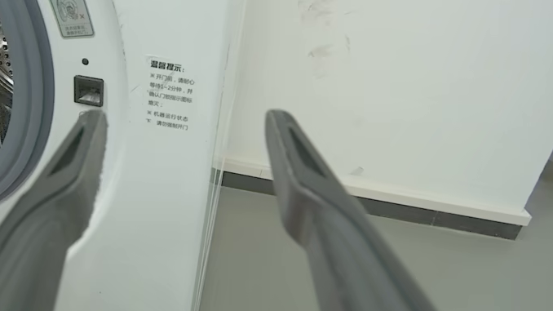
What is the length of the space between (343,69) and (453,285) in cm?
47.1

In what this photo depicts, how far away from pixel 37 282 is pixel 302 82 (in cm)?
84.8

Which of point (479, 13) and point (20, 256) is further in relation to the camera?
point (479, 13)

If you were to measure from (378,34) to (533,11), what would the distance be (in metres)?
0.269

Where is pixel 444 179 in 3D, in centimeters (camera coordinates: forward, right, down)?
(99.6, 35.7, 4.8)

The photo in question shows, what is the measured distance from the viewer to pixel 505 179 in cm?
99.4

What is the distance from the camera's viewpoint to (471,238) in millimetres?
1049

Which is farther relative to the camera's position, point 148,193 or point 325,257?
point 148,193

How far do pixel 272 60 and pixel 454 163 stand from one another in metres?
0.450

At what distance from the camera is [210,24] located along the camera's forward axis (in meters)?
0.231

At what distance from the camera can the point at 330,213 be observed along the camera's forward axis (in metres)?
0.085

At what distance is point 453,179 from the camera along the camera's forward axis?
0.995 meters

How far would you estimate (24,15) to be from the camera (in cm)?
24.0

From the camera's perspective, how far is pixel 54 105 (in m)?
0.281

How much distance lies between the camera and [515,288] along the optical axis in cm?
93.9

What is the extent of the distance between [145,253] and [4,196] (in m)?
0.142

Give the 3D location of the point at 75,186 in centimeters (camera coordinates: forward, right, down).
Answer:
(7.9, -4.2, 0.7)

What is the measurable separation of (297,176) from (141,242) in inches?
10.29

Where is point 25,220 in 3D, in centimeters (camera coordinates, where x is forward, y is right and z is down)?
(7.0, -4.7, 1.3)

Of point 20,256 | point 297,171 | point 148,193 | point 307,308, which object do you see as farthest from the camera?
point 307,308

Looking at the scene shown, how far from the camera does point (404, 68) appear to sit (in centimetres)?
87.3

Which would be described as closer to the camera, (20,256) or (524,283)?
(20,256)

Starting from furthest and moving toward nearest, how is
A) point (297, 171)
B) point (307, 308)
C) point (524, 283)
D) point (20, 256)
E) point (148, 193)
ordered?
point (524, 283) > point (307, 308) > point (148, 193) > point (297, 171) > point (20, 256)
